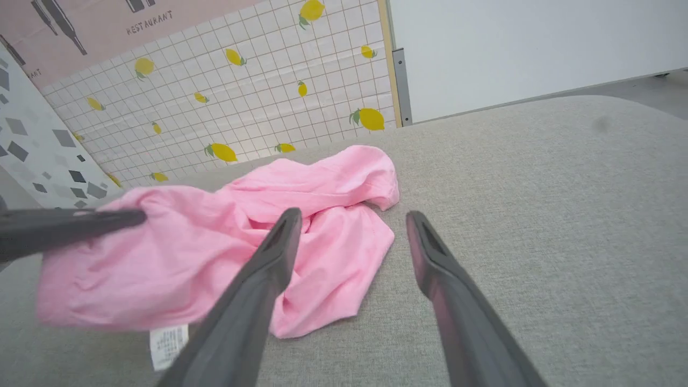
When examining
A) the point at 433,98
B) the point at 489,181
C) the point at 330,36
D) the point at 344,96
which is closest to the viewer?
the point at 489,181

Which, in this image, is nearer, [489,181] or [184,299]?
[184,299]

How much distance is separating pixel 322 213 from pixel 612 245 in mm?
222

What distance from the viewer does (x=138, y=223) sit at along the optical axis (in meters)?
0.185

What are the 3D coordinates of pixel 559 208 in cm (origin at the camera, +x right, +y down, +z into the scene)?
(17.9, 1.4, 21.6)

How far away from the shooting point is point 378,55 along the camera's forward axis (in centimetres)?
80.2

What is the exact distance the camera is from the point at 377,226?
23.9 cm

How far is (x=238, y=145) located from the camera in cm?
100.6

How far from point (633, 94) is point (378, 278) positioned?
4.596 feet

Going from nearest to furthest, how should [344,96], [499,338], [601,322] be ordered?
1. [499,338]
2. [601,322]
3. [344,96]

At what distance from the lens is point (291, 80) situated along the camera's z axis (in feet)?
2.818

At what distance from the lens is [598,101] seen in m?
0.351

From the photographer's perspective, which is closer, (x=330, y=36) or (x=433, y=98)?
(x=330, y=36)

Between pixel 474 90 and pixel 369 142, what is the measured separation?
81.5cm

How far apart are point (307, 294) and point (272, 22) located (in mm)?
831

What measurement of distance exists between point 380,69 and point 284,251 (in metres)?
0.851

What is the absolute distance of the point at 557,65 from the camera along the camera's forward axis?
94.0 cm

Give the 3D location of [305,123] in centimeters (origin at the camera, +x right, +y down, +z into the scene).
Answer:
(-13.7, -24.0, 94.3)

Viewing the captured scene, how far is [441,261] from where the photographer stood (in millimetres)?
83

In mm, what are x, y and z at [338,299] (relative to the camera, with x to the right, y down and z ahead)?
(-3, 77, 189)

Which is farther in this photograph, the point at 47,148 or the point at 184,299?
the point at 47,148

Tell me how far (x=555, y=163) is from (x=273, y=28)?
2.637 feet

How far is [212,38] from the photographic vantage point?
798 mm
